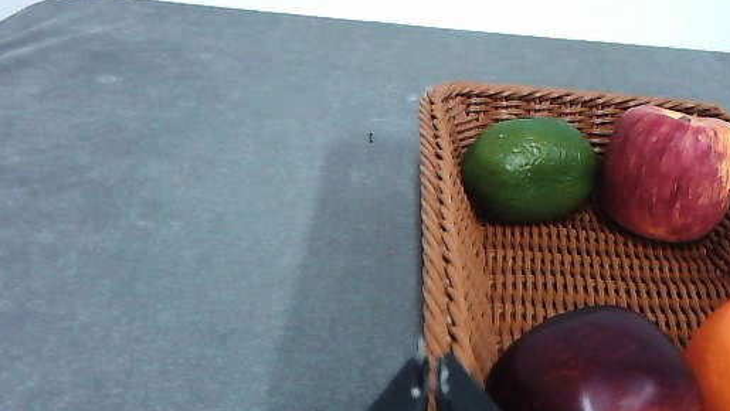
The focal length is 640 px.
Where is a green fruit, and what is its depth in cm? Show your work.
Pixel: (530, 167)
Edge pixels: (526, 117), (533, 222)
Span in pixels = sqrt((533 - 526)^2 + (222 - 117)^2) = 105 px
Actual span: about 5.7 cm
Distance = focal length * actual span / span in pixels = 640 * 5.7 / 105 = 34.7 cm
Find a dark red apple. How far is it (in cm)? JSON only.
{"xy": [601, 393], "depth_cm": 19.2}
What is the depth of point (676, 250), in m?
0.362
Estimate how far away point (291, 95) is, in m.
0.515
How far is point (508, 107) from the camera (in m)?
0.403
